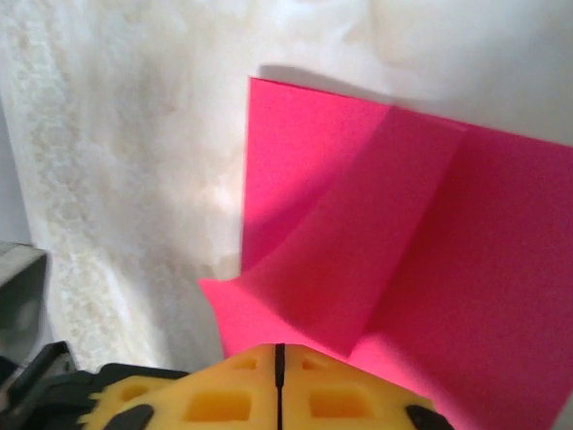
pixel (67, 313) z distance from camera:
43.9 centimetres
pixel (461, 390) z distance from camera:
8.4 centimetres
pixel (509, 40) z distance from camera:
6.5 centimetres
pixel (515, 258) z distance from camera:
7.0 centimetres
